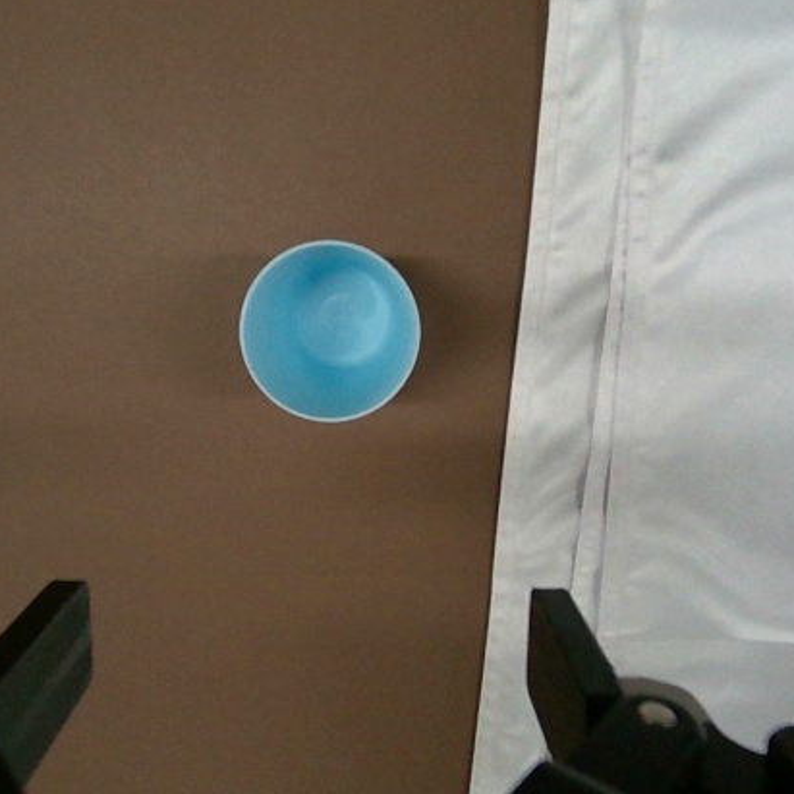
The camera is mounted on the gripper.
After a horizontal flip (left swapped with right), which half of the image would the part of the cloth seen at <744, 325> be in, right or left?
Left.
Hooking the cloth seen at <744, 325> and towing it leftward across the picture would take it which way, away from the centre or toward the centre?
Toward the centre.
